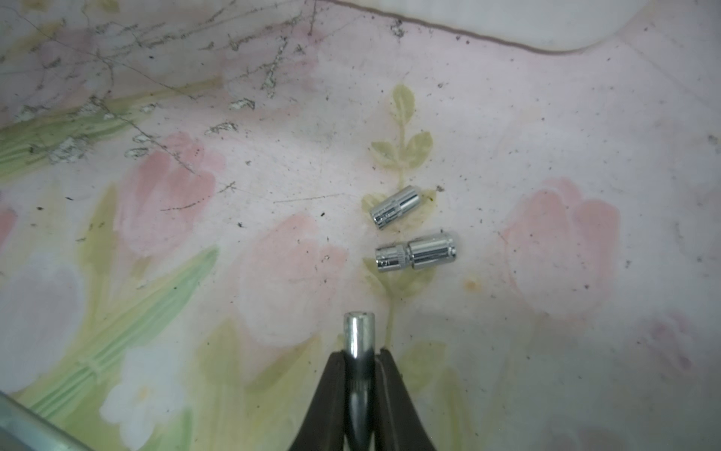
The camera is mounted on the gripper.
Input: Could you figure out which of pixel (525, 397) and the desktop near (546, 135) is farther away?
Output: the desktop near (546, 135)
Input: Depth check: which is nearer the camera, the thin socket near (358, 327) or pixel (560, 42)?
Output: the thin socket near (358, 327)
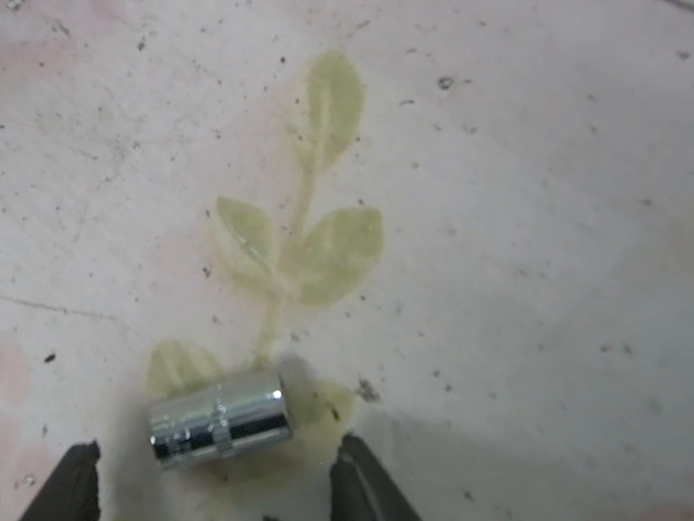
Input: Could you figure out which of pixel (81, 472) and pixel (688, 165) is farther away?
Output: pixel (688, 165)
